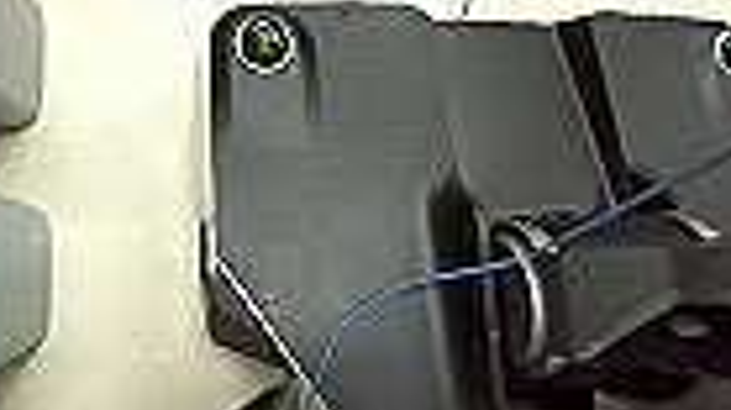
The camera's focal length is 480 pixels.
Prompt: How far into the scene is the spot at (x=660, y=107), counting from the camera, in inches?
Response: 21.4 in

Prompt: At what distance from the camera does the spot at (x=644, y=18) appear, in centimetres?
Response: 56.6 cm

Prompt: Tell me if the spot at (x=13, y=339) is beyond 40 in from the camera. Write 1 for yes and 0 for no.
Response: 0

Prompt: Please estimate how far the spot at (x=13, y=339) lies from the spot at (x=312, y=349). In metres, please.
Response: 0.391 m

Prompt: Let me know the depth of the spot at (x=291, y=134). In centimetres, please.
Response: 44.1 cm

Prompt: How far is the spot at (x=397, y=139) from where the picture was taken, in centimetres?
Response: 45.7 cm

